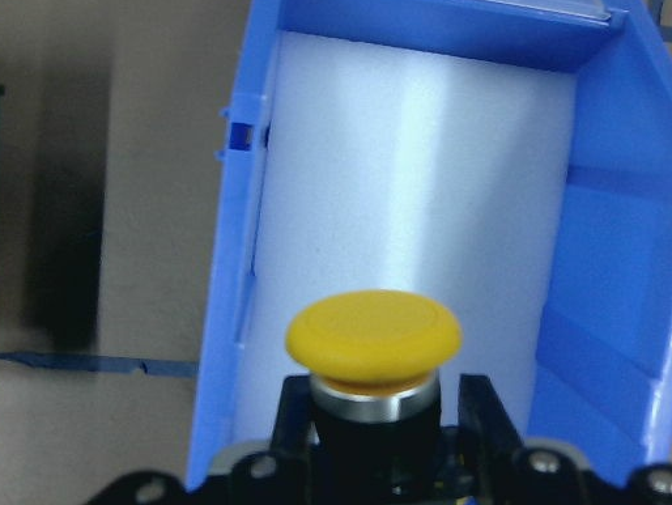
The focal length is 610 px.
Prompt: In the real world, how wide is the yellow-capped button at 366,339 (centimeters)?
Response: 4.2 centimeters

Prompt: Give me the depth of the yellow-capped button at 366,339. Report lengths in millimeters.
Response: 139 millimeters

